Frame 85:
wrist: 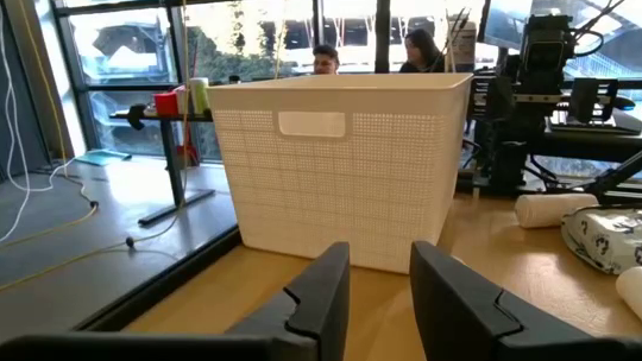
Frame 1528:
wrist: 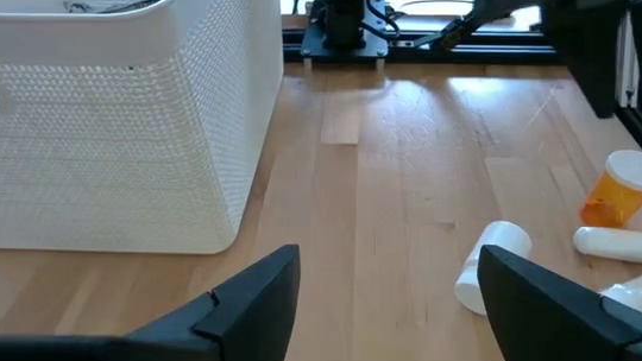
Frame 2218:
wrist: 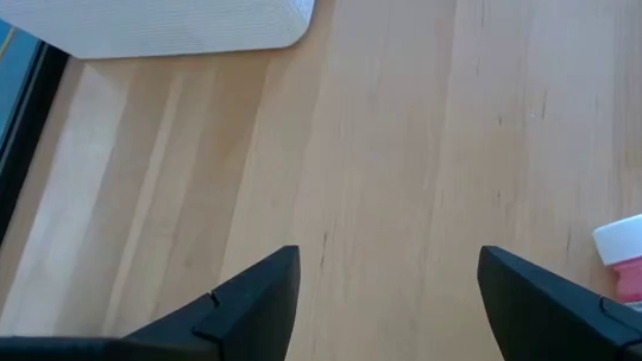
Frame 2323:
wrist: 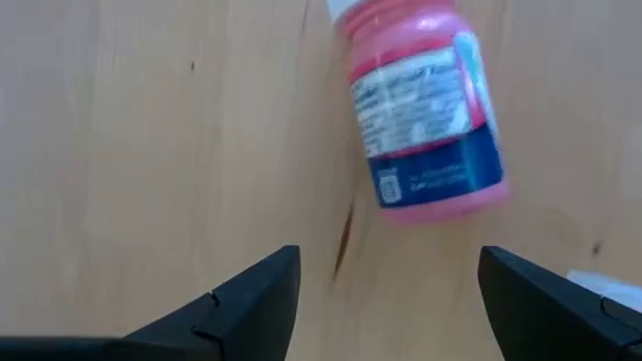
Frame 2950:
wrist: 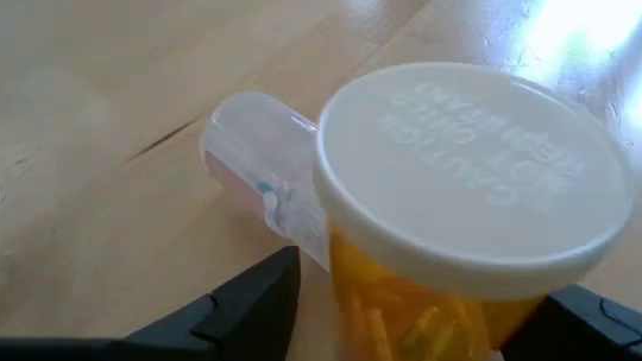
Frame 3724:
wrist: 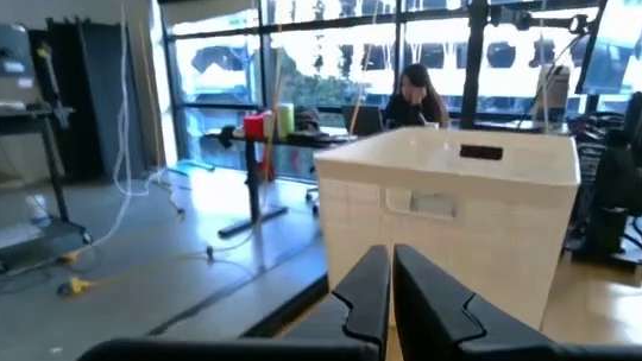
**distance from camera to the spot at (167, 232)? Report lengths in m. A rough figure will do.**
3.1 meters

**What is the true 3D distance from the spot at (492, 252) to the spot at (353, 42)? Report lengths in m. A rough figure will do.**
3.3 meters

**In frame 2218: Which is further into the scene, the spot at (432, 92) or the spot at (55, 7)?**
The spot at (55, 7)

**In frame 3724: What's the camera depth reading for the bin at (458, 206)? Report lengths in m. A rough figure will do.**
0.4 meters

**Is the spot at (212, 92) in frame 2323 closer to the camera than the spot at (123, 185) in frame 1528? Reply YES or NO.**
YES

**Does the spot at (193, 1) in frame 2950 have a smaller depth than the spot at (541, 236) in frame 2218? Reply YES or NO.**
NO

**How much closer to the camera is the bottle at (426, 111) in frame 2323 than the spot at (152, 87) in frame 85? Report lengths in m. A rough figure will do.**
3.7 meters

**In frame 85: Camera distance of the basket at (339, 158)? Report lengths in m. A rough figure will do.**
0.4 meters

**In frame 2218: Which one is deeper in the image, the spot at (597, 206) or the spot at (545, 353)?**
The spot at (597, 206)

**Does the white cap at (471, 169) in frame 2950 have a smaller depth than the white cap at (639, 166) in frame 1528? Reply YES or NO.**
YES

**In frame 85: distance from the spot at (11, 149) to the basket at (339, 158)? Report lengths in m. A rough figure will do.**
4.2 meters

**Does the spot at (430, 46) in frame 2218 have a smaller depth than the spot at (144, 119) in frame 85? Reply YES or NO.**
YES

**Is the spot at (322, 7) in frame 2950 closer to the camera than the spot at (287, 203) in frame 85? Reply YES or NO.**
YES

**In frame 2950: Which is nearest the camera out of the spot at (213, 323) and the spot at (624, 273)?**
The spot at (213, 323)

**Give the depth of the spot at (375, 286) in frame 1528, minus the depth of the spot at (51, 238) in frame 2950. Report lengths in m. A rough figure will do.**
0.2 meters

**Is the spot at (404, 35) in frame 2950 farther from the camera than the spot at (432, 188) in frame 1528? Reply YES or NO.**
NO

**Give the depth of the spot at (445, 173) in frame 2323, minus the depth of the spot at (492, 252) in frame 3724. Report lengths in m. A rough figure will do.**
-0.3 meters

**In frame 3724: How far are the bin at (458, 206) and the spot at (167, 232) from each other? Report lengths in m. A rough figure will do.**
3.0 meters

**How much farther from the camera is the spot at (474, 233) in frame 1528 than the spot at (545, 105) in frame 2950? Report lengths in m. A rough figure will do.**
0.3 meters

